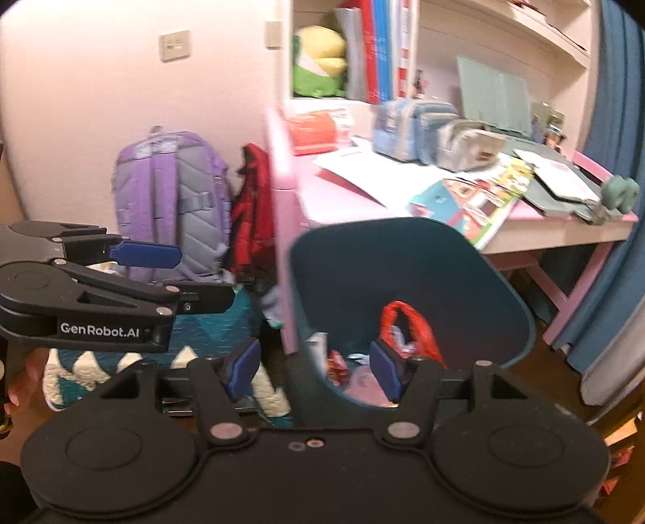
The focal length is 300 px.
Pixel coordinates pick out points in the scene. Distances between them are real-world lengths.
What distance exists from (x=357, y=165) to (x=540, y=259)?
115.0 cm

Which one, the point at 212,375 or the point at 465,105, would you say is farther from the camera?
the point at 465,105

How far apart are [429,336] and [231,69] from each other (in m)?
0.778

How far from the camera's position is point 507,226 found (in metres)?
0.419

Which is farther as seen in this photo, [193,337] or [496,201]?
[193,337]

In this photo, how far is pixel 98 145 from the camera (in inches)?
26.12

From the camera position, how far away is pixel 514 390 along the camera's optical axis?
6.6cm

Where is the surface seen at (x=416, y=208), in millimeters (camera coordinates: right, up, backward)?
(128, 85, -367)

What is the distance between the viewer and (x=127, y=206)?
2.209 ft

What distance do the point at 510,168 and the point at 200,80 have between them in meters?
0.775

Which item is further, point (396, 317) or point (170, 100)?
point (170, 100)

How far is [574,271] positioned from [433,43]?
0.980 meters

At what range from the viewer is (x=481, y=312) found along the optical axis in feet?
1.011

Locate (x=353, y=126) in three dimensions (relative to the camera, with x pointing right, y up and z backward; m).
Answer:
(0.080, 0.327, -0.606)

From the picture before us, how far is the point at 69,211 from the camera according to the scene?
0.754 m

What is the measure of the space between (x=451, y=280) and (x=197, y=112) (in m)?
0.754

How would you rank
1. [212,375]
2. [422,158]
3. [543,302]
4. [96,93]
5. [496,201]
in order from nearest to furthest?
[212,375], [496,201], [422,158], [96,93], [543,302]

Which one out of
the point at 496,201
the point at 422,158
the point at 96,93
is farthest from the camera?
the point at 96,93

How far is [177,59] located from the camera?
58.3 cm

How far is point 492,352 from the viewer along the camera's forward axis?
0.935 feet

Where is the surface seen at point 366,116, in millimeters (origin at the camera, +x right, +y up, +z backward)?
(108, 350, -596)

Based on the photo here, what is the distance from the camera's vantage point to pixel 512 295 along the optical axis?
0.258 metres

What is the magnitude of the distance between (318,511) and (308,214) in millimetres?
339
